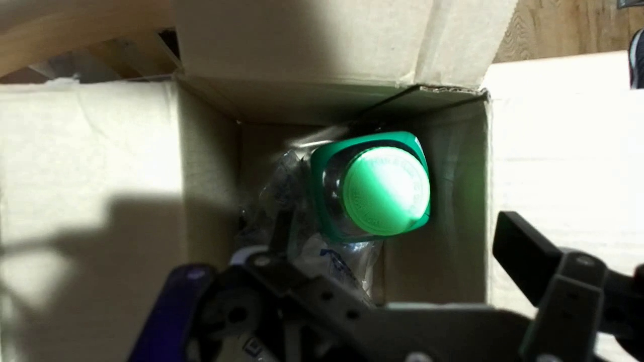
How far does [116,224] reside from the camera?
0.618ft

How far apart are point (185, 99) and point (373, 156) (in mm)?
115

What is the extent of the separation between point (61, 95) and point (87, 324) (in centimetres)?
11.4

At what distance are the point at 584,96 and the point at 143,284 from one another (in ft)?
0.814

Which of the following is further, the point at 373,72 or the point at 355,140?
the point at 355,140

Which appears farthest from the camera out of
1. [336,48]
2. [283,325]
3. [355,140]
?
[355,140]

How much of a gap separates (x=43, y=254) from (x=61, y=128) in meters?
0.063

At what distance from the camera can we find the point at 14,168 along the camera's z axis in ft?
0.590

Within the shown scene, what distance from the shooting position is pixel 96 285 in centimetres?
18.9

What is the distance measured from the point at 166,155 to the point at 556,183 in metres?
0.199

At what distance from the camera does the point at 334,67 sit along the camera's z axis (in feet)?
0.593

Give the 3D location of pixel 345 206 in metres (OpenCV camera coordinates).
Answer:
(0.014, 0.017, 0.243)

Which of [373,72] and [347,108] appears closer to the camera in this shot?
[373,72]

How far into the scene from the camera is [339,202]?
0.847ft

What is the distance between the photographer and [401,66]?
0.608 ft

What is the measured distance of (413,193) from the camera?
0.239m

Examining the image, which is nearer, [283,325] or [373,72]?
[283,325]

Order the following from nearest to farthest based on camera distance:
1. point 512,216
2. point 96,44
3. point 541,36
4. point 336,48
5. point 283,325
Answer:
point 283,325, point 512,216, point 336,48, point 96,44, point 541,36

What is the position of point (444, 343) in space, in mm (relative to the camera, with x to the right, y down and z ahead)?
(27, 37, 84)

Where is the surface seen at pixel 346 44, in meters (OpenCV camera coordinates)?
(0.010, -0.065, 0.175)

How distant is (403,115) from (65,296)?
10.04 inches

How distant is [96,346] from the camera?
0.191 meters

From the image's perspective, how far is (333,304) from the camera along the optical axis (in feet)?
0.288
